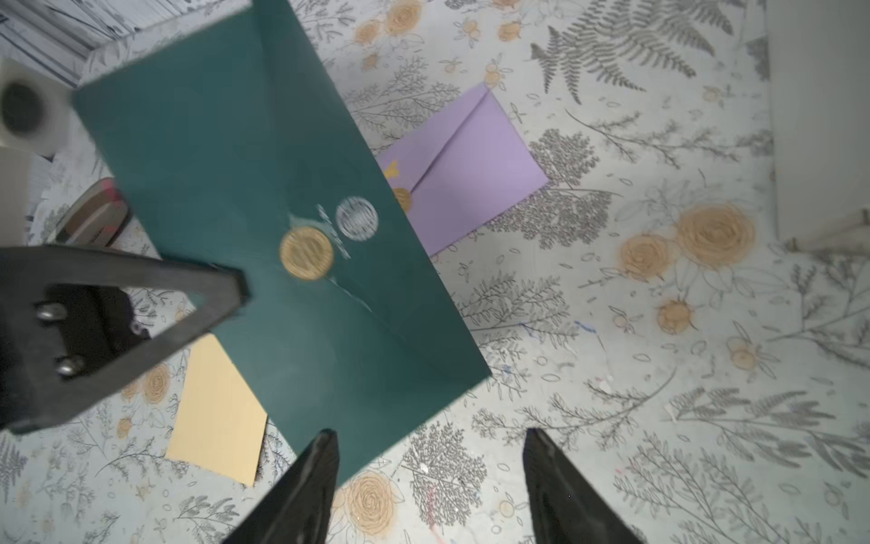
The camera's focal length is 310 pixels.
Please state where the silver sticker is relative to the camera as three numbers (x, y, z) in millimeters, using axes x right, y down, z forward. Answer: -37, -25, 153
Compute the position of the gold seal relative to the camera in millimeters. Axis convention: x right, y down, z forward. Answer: -61, -9, 151
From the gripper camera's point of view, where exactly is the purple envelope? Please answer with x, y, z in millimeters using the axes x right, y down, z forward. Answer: 33, -71, 251
